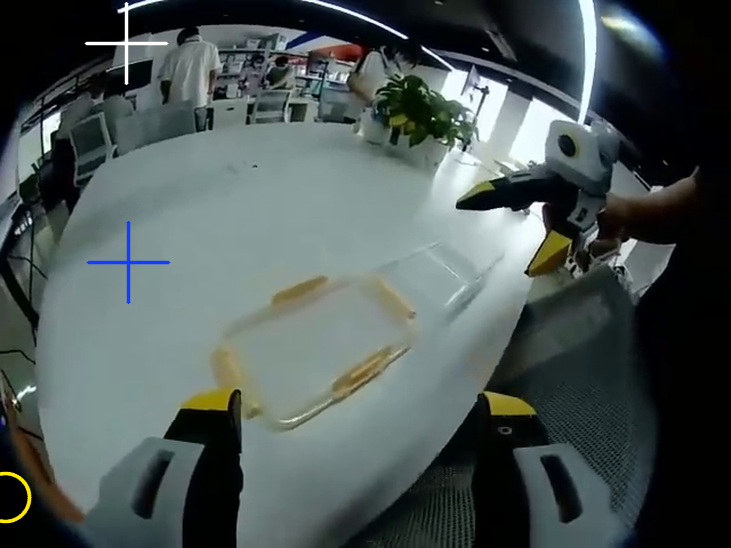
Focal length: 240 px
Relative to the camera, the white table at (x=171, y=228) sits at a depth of 275mm.
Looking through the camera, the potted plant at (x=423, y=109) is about 636mm away.
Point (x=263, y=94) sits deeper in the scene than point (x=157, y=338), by 2105mm.
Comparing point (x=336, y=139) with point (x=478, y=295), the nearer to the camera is point (x=478, y=295).
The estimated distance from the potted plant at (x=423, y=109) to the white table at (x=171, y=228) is 787mm.
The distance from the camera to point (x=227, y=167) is 457mm.
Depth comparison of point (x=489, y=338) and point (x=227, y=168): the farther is point (x=227, y=168).
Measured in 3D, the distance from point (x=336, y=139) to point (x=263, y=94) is 2719mm.
